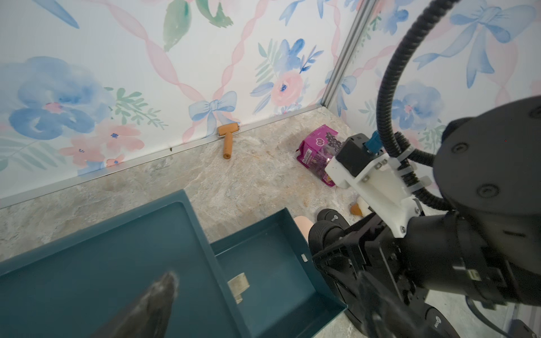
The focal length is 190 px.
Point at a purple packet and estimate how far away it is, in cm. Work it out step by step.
Position in the image: (320, 146)
Edges: (311, 171), (337, 140)
Apparent size = sqrt((337 - 311)**2 + (171 - 140)**2) = 40 px
True size ~ 11.3 cm
Distance = focal length * true size / apparent size = 190 * 11.3 / 40 = 53.7 cm
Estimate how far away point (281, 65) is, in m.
0.57
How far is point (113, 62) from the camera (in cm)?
34.1
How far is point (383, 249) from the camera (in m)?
0.15
